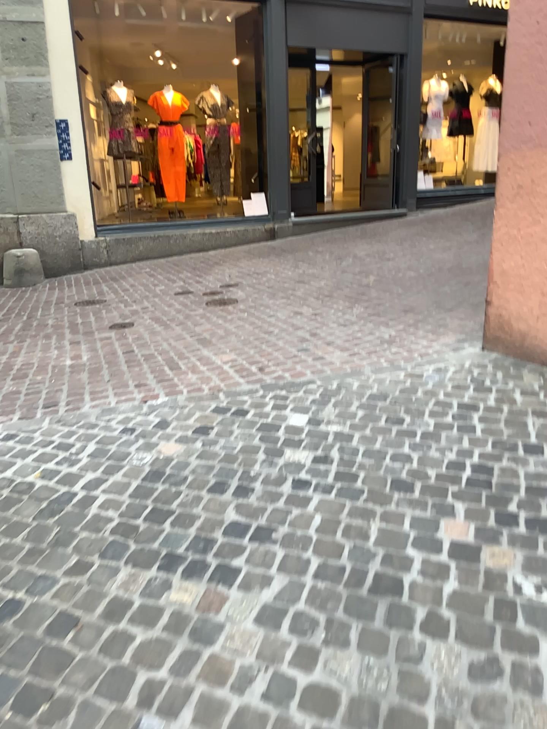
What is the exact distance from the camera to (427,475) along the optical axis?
7.56 ft

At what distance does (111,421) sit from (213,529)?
103 centimetres

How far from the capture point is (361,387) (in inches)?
121

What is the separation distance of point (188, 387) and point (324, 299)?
1.88 m

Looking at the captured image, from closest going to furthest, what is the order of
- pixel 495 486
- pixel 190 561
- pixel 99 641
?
pixel 99 641
pixel 190 561
pixel 495 486

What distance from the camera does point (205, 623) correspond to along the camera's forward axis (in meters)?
1.72

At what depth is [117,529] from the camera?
212 centimetres

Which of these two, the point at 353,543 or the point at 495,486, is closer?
the point at 353,543

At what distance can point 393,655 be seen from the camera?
1.58 metres

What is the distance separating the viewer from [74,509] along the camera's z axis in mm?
2242

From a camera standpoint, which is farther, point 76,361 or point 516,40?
point 76,361

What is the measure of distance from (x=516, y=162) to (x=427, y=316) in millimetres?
1283

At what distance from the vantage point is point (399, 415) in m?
2.76

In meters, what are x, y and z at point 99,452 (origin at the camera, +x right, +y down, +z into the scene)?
(-0.75, 0.42, 2.61)

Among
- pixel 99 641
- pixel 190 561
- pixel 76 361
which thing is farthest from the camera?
pixel 76 361

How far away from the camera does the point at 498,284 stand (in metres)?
3.35

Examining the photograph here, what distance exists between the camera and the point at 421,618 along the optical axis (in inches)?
66.1

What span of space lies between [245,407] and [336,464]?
0.68 m

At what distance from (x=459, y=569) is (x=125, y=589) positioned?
1025 millimetres

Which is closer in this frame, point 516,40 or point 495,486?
point 495,486

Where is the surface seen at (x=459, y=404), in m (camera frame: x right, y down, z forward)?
(0.87, 0.22, 2.81)

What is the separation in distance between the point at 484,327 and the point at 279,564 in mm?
2215

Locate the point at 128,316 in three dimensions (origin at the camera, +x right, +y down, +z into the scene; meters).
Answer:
(-1.16, -0.33, 4.87)
